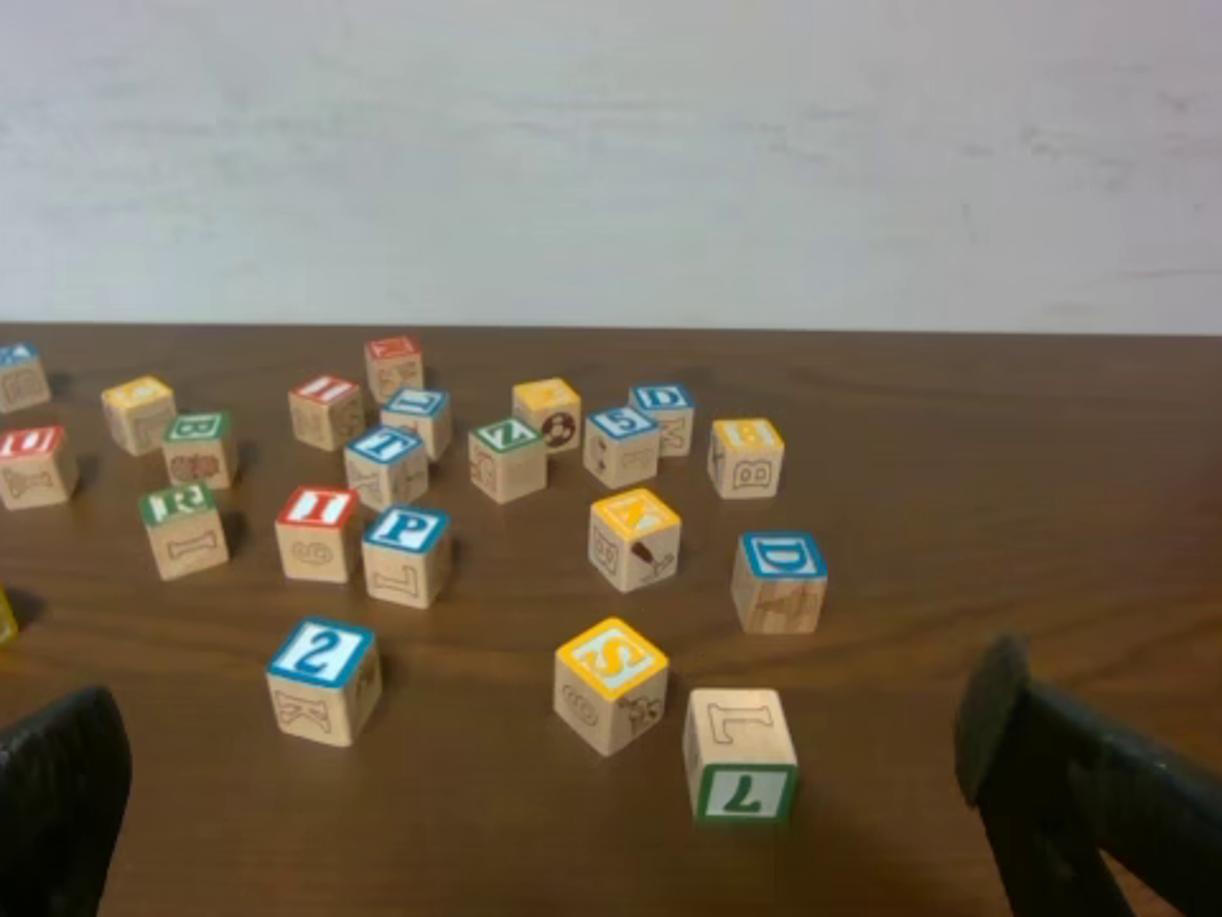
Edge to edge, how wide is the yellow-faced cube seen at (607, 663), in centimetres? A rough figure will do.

4

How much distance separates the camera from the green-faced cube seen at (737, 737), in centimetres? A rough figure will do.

26

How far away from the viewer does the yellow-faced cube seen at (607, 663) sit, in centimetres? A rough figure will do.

28

